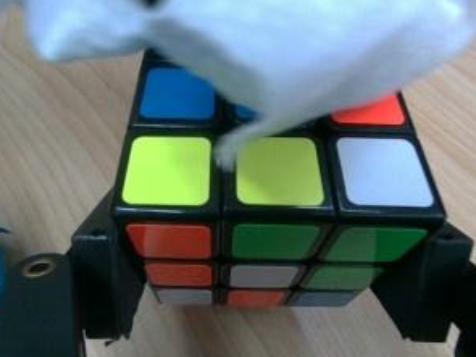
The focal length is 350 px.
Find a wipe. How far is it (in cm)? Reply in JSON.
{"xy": [302, 54], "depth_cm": 5.6}
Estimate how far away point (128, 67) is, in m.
0.193
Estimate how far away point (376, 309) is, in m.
0.132
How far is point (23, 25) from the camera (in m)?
0.205
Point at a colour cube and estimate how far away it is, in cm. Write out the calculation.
Pixel: (278, 233)
Edge pixels: (118, 171), (441, 225)
Size in the image = √((441 - 118)² + (225 - 171)²) = 327 px
True size ≈ 5.2 cm
Depth = focal length · true size / size in the image = 350 · 5.2 / 327 = 5.6 cm
